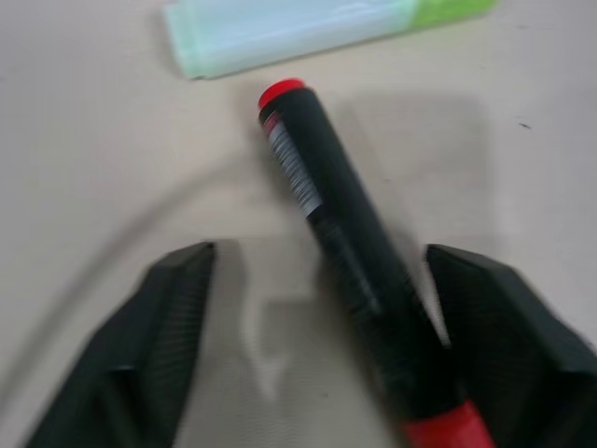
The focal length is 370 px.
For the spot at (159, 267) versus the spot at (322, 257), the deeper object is the spot at (322, 257).
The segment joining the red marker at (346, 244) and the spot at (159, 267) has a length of 1.7 in.
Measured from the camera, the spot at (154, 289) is 2.8 in away.
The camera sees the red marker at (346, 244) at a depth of 3.7 in.
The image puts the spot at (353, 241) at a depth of 3.7 in.
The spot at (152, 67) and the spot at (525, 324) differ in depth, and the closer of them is the spot at (525, 324).
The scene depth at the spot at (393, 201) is 4.4 in.
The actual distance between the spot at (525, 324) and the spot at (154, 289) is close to 2.7 in.
